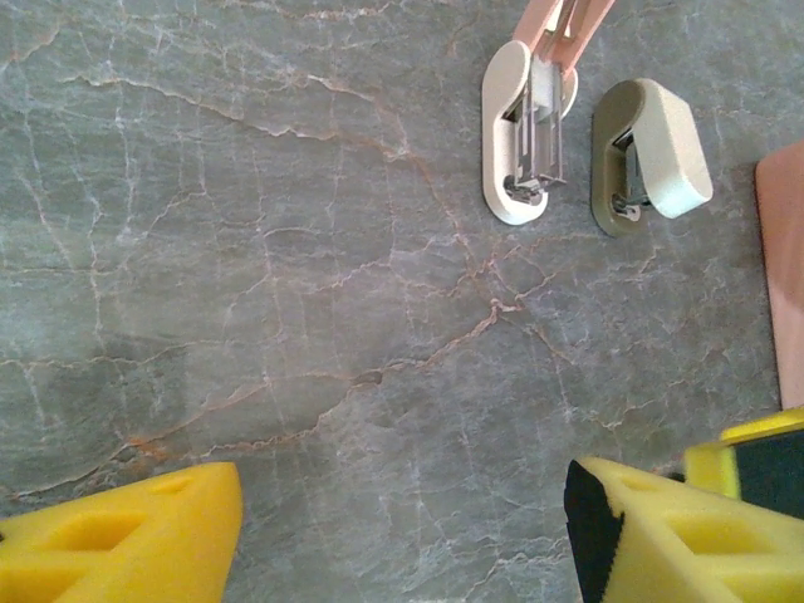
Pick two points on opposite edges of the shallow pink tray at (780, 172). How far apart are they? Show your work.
Physical size ≈ 13.0 cm
Opposite edges: (780, 151), (780, 378)
Size in the image = 378 - 151 = 227 px
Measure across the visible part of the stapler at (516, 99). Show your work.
Physical size ≈ 3.3 cm
Opposite edges: (483, 90), (565, 113)
Size in the image = √((565 - 483)² + (113 - 90)²) = 85 px
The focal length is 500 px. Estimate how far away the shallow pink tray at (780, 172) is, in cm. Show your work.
Distance = focal length × physical size / size in the image = 500 × 13.0 / 227 = 28.6 cm
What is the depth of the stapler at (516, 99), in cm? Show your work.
Distance = focal length × physical size / size in the image = 500 × 3.3 / 85 = 19.4 cm
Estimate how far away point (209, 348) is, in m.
0.14
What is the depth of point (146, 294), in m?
0.13
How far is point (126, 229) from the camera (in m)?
0.13
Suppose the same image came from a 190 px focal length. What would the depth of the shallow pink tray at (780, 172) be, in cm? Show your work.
Distance = focal length × physical size / size in the image = 190 × 13.0 / 227 = 10.9 cm
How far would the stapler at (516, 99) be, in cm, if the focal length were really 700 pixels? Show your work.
Distance = focal length × physical size / size in the image = 700 × 3.3 / 85 = 27.2 cm
